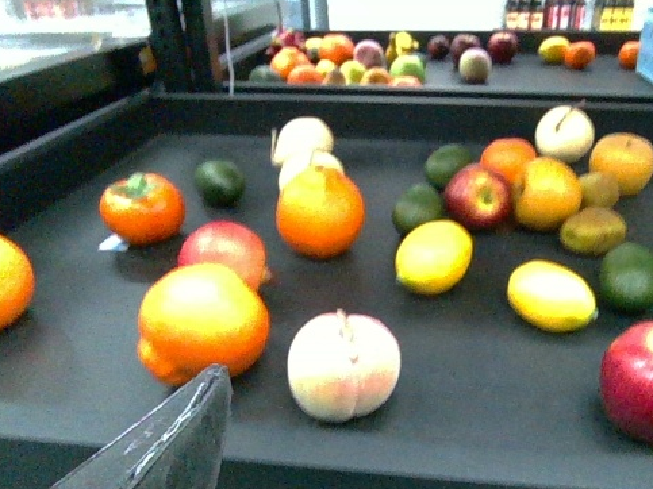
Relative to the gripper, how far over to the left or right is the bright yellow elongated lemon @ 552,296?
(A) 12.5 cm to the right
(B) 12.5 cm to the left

(A) 12.5 cm to the right

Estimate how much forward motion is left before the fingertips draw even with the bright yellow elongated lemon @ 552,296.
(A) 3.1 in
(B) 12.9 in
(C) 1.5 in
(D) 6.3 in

(B) 12.9 in

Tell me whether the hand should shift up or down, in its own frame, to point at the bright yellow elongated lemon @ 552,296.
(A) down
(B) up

(A) down

